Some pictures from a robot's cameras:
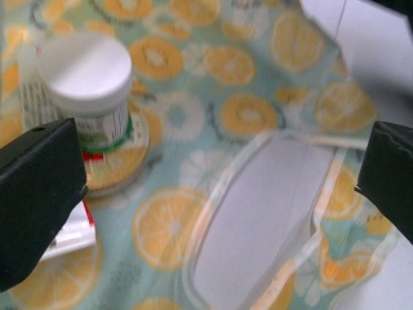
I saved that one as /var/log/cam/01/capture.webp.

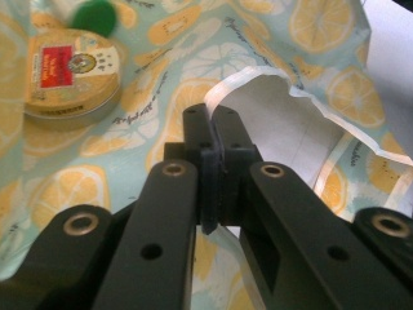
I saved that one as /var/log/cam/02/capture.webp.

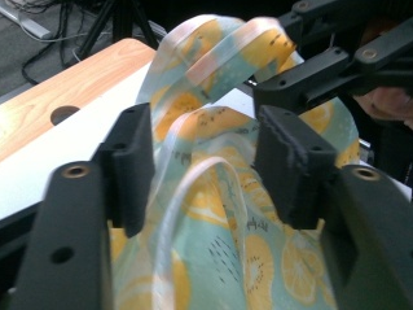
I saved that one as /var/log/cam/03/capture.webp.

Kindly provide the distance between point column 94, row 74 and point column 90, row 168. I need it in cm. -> 46.6
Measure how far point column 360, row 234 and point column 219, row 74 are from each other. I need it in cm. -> 10.5
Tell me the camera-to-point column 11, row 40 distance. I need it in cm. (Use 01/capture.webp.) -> 21.1
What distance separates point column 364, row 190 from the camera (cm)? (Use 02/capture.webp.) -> 22.3
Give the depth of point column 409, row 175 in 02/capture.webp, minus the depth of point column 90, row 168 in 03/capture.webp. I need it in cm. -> 14.2
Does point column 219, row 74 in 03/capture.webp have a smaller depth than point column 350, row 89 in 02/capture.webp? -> Yes
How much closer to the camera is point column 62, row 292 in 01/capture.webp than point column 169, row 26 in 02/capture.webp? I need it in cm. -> 9.0
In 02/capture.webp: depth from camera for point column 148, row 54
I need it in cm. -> 22.9
